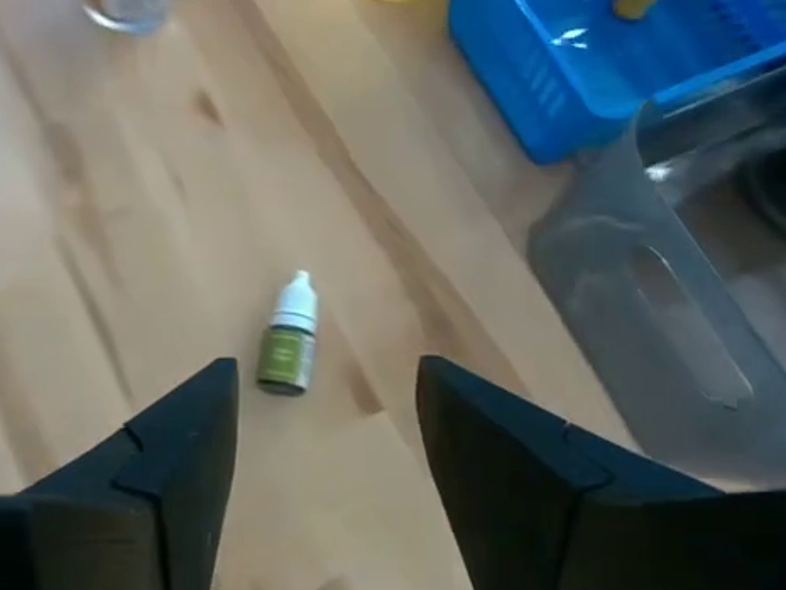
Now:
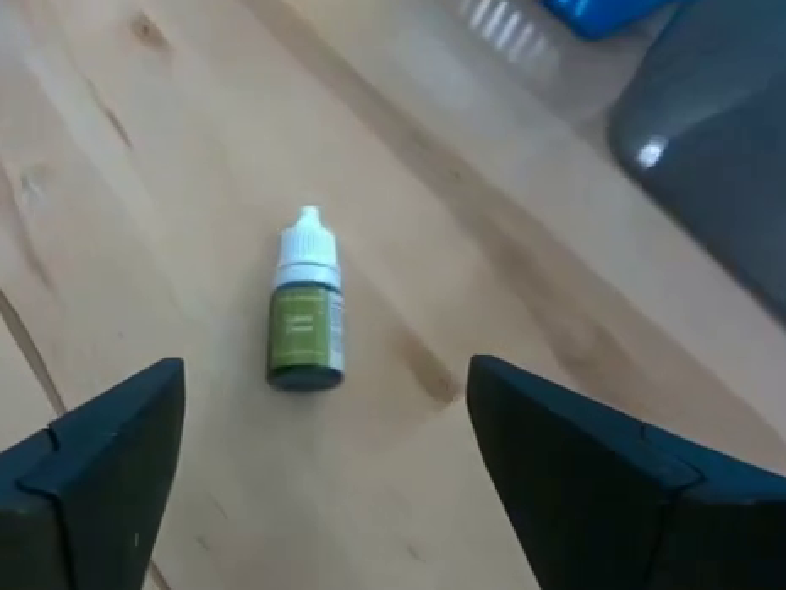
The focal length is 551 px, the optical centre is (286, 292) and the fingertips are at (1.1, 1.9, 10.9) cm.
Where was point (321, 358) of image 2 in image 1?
[293, 379]
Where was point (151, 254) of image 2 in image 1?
[192, 285]
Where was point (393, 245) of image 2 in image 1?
[356, 302]
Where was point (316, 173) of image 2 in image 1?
[312, 241]
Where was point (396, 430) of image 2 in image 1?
[334, 428]
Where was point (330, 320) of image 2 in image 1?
[303, 354]
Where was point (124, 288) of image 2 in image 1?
[172, 308]
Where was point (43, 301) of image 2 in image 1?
[120, 308]
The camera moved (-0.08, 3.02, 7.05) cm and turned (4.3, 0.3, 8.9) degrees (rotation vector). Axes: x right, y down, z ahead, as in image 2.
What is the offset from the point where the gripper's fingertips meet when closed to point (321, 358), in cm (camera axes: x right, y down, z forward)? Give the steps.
In image 1: (293, 379)
Lens distortion: small
With the camera's turn undone = (293, 379) rotated by (-4.3, -0.3, -8.9) degrees = (307, 420)
Shift in y = 420 - 358 = 62 px
Pixels from centre = 420 - 292 = 128 px
Depth = (focal length * move down - pixels from centre * move ahead) / shift = (551 * 3.02 - 128 * 7.05) / 62 = (1664.02 - 902.4) / 62 = 761.62 / 62 = 12.3 cm
Right of the camera = (x - centre x) * depth / focal length = (321 - 286) * 12.3 / 551 = 0.8 cm
Down from the camera = (y - centre y) * depth / focal length = (358 - 292) * 12.3 / 551 = 1.5 cm
Offset = (right, down, depth) - fingertips = (0.8, 1.5, 12.3) - (1.1, 1.9, 10.9) = (-0.3, -0.4, 1.4) cm
Is that point where the fingertips would close? maybe
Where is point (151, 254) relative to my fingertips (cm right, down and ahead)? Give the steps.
In image 1: (192, 285)
Lens distortion: small
With the camera's turn undone = (192, 285) rotated by (-4.3, -0.3, -8.9) degrees = (192, 341)
Shift in y = 341 - 254 = 87 px
Pixels from centre = 341 - 292 = 49 px
Depth = (focal length * move down - pixels from centre * move ahead) / shift = (551 * 3.02 - 49 * 7.05) / 87 = (1664.02 - 345.45) / 87 = 1318.57 / 87 = 15.2 cm
Right of the camera = (x - centre x) * depth / focal length = (151 - 286) * 15.2 / 551 = -3.7 cm
Down from the camera = (y - centre y) * depth / focal length = (254 - 292) * 15.2 / 551 = -1.0 cm
Offset = (right, down, depth) - fingertips = (-3.7, -1.0, 15.2) - (1.1, 1.9, 10.9) = (-4.8, -2.9, 4.3) cm
Is that point where the fingertips would close? no
